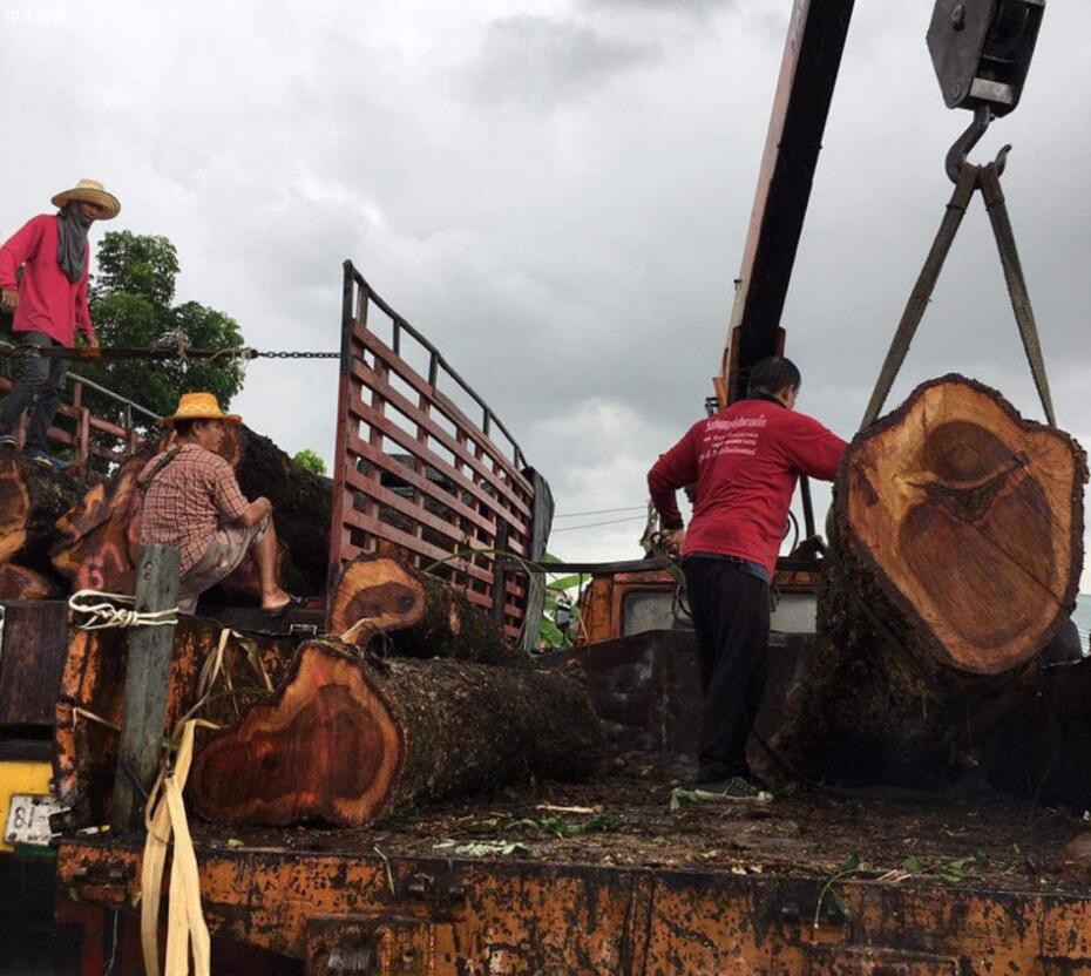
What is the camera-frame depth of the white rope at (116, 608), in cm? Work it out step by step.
Edges: (68, 610), (178, 610)
Physical size across the line of sight ≈ 24.1 cm
Size in pixels = 178 - 68 = 110 px
Focal length ≈ 1190 px
Distance from the camera = focal length * physical size / size in pixels = 1190 * 24.1 / 110 = 260.7 cm
